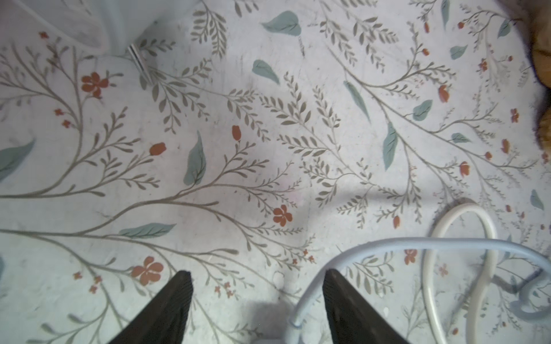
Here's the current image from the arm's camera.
pixel (x=305, y=123) range from camera (inches): 5.6
pixel (x=337, y=248) vs pixel (x=215, y=318) farther: pixel (x=337, y=248)
pixel (x=118, y=242) distance from lens (inches): 4.3
pixel (x=118, y=242) to pixel (x=196, y=94) dist (inches): 3.7
pixel (x=340, y=162) distance from lens (inches): 5.8
